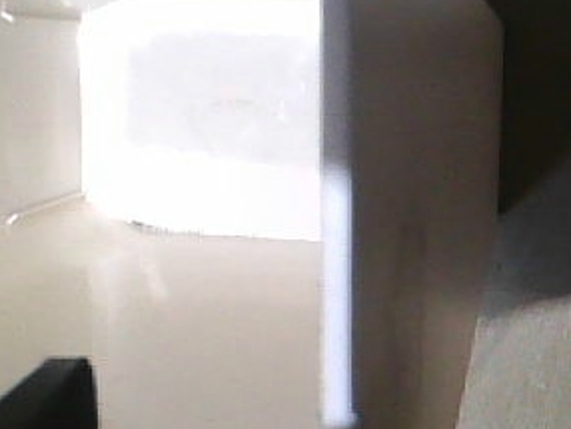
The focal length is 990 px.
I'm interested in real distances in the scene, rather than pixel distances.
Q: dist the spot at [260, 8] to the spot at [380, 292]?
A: around 44.5 cm
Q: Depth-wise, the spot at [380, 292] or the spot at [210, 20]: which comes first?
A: the spot at [380, 292]
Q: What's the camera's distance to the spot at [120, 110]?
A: around 62.7 cm
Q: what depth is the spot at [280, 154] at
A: around 60.1 cm
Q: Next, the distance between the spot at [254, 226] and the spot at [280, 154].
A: around 5.1 cm
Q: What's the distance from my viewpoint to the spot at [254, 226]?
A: around 62.0 cm
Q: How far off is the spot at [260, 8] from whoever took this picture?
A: around 58.2 cm
